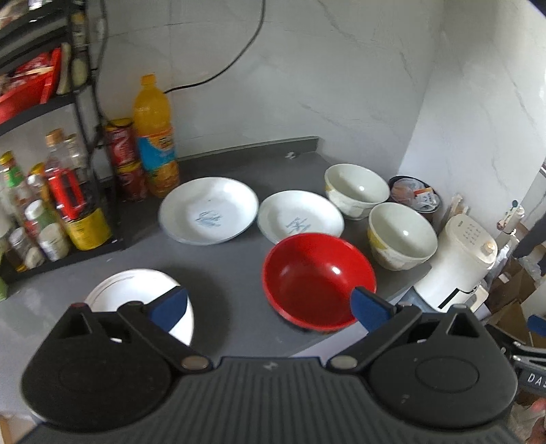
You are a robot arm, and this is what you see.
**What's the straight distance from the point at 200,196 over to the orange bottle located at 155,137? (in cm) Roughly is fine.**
Around 17 cm, point to point.

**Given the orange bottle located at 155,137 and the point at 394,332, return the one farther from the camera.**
The orange bottle located at 155,137 is the more distant one.

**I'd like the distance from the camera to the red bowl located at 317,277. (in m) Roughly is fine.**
Somewhere near 0.42 m.

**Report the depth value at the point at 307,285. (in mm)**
Its depth is about 408 mm.

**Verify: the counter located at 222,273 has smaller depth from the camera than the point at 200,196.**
yes

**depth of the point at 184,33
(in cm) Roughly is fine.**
Estimated at 40 cm.

